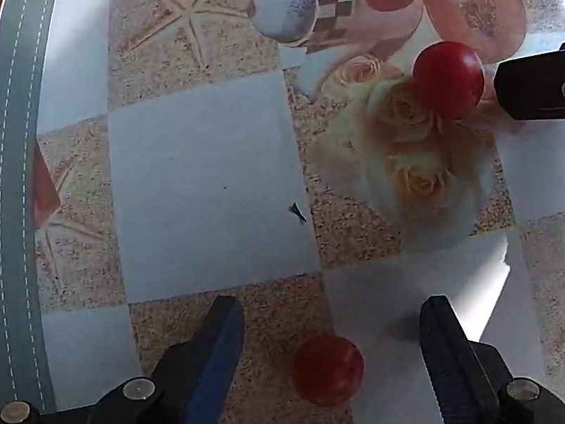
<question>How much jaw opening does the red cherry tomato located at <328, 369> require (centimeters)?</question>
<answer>1.9 centimeters</answer>
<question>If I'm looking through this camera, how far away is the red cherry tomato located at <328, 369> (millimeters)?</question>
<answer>108 millimeters from the camera.</answer>
